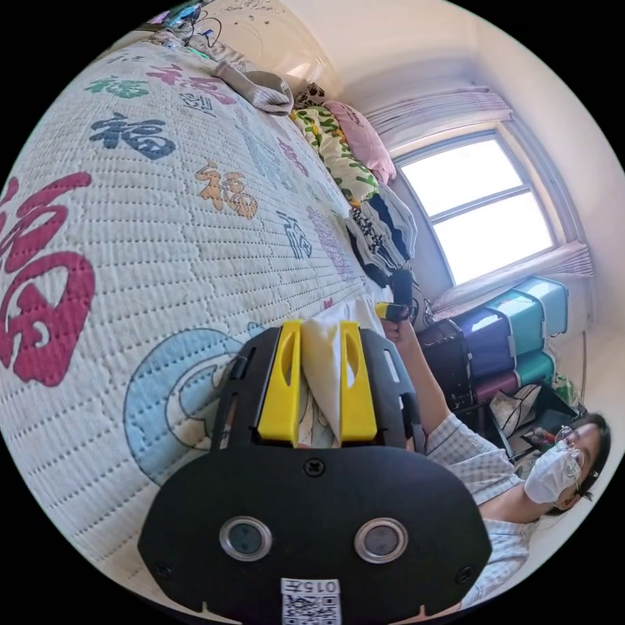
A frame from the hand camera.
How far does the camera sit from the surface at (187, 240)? 0.107 metres
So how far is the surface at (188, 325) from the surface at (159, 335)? 0.019 metres
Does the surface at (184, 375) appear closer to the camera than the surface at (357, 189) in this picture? yes
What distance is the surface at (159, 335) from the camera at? 0.079 metres
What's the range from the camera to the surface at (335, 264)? 0.341 metres
